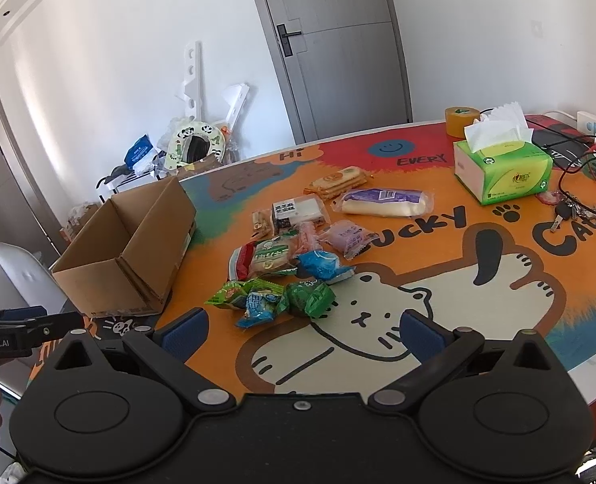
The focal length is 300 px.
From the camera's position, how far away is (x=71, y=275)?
303 millimetres

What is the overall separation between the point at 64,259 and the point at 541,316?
58.5 cm

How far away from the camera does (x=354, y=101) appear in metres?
1.88

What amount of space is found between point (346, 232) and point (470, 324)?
172 millimetres

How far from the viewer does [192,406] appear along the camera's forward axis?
5.4cm

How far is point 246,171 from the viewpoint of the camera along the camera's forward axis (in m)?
0.64

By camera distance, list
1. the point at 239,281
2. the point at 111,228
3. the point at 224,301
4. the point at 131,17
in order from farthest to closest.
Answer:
1. the point at 131,17
2. the point at 111,228
3. the point at 239,281
4. the point at 224,301

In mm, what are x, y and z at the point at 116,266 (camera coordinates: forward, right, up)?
(288, -200, -27)

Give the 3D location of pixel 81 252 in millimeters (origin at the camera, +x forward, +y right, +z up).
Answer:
(375, -334, -17)

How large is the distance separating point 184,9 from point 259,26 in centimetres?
53.5

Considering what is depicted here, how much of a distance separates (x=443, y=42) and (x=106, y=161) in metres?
2.50

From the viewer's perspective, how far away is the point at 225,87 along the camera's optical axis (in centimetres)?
178.8

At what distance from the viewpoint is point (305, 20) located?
1531 mm

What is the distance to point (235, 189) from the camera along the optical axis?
22.82 inches

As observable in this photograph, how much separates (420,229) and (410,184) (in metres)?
0.12

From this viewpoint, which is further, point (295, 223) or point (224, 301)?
point (295, 223)

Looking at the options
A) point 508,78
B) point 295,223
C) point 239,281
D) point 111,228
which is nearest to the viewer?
point 239,281

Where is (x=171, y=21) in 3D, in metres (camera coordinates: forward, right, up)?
(1.462, -0.852, 1.466)

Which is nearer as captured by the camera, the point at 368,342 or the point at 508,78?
the point at 368,342

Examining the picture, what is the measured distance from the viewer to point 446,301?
261 mm

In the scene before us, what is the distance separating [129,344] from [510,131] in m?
0.47

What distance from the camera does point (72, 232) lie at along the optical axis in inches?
86.11
